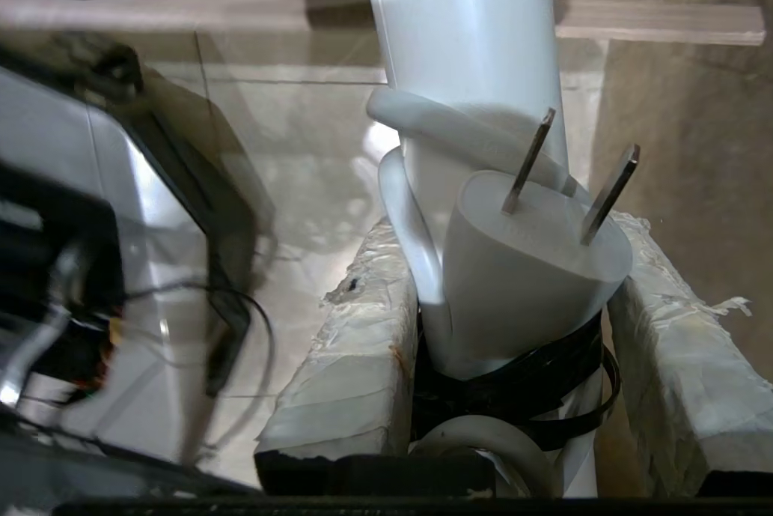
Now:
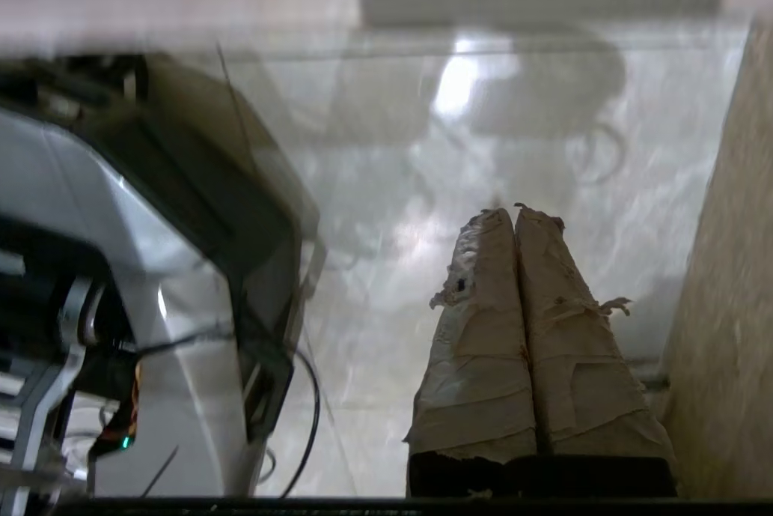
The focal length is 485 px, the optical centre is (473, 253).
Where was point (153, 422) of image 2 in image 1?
[124, 368]
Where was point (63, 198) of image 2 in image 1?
[89, 163]
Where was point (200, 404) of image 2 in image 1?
[169, 350]
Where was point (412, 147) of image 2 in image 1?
[357, 159]
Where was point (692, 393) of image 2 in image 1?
hidden
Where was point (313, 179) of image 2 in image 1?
[272, 182]
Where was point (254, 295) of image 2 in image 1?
[225, 258]
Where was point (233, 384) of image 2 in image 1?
[200, 334]
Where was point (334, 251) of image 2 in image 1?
[286, 244]
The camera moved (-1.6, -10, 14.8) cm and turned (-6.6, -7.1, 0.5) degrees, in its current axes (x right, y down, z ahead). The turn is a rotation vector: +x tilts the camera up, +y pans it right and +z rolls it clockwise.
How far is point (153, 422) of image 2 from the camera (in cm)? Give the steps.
Match in image 1: (124, 368)
Lens distortion: small
With the camera's turn undone = (124, 368) rotated by (6.6, 7.1, -0.5) degrees = (214, 306)
Disparity in y = 306 − 422 = -116 px
Pixels from centre = 306 − 253 = 53 px
Depth = (focal length × move down − pixels from centre × move ahead) ÷ disparity = (485 × (-10) − 53 × 14.8) ÷ (-116) = (-4850 − 784.4) ÷ (-116) = -5634.4 ÷ (-116) = 48.6 cm
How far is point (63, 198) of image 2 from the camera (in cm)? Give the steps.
Match in image 1: (89, 163)
Lens distortion: small
With the camera's turn undone = (89, 163) rotated by (6.6, 7.1, -0.5) degrees = (169, 117)
Disparity in x = 169 − 63 = 106 px
Pixels from centre = 169 − 473 = -304 px
Depth = (focal length × move right − pixels from centre × move ahead) ÷ disparity = (485 × (-1.6) − (-304) × 14.8) ÷ 106 = (-776 − (-4499.2)) ÷ 106 = 3723.2 ÷ 106 = 35.1 cm
